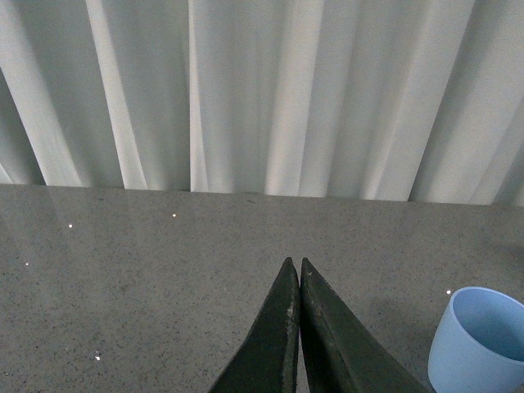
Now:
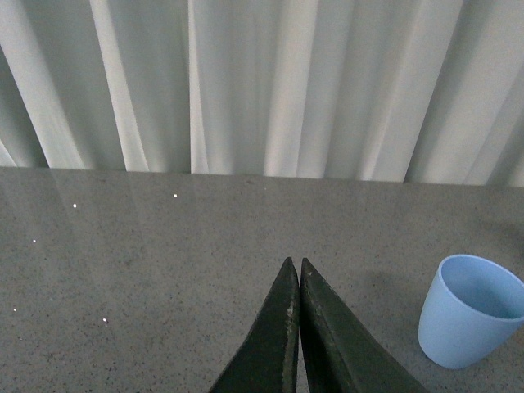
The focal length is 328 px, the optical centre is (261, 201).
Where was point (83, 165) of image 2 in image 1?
[80, 183]
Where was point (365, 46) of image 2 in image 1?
[368, 64]
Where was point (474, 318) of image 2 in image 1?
[491, 361]
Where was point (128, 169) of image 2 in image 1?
[126, 188]
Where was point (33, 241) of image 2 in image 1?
[26, 264]
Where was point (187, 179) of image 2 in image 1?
[186, 198]
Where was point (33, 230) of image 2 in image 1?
[26, 252]
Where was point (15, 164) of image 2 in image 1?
[12, 181]
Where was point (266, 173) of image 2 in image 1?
[267, 192]
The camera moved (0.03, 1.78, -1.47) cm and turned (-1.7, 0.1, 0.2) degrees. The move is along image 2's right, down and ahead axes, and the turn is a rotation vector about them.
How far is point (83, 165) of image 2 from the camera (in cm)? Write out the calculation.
Same point in image 1: (80, 183)
Lens distortion: small
Without the rotation = (80, 183) rotated by (1.7, -0.1, -0.2) degrees = (79, 174)
Shift in y = 174 - 165 = 9 px, too small to triangulate
Depth: about 64.8 cm
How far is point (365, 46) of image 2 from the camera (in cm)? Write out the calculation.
Same point in image 1: (368, 64)
Lens distortion: small
Without the rotation = (368, 64) rotated by (1.7, -0.1, -0.2) degrees = (368, 52)
Shift in y = 52 - 46 = 6 px, too small to triangulate
Depth: about 52.5 cm
